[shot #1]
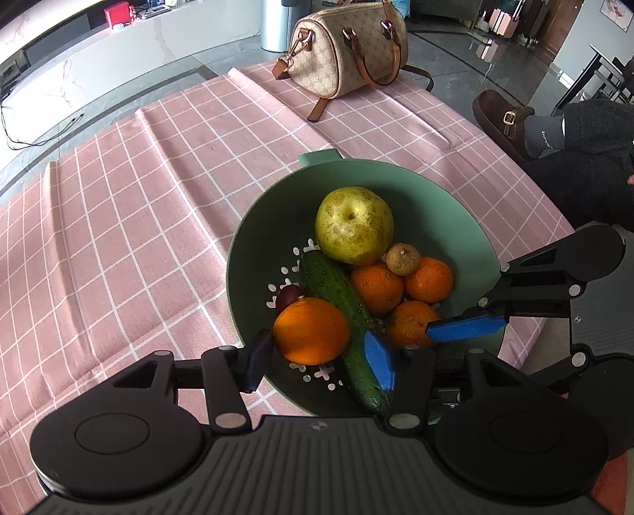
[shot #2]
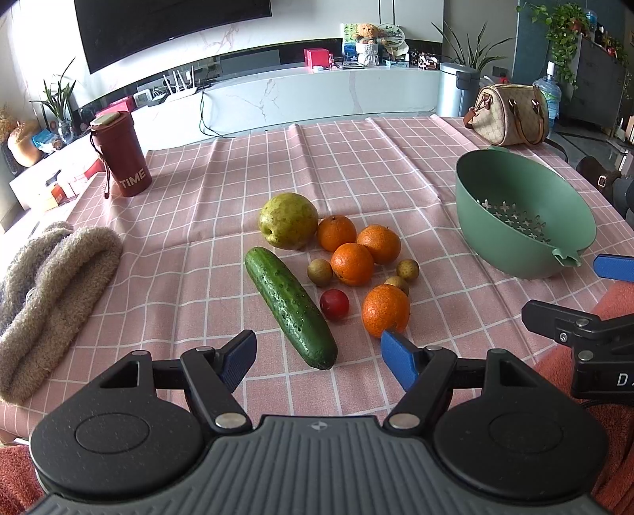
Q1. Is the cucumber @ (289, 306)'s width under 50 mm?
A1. Yes.

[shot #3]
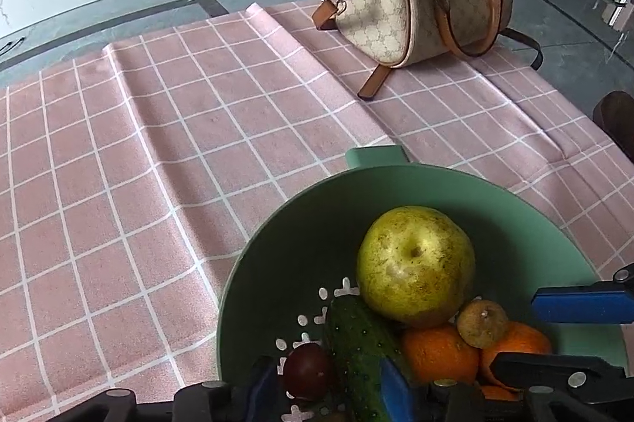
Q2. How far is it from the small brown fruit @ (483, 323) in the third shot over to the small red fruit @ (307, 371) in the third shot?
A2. About 92 mm.

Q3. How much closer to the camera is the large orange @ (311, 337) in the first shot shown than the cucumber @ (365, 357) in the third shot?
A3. 61 mm.

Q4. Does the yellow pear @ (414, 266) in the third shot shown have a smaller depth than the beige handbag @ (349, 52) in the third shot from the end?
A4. Yes.

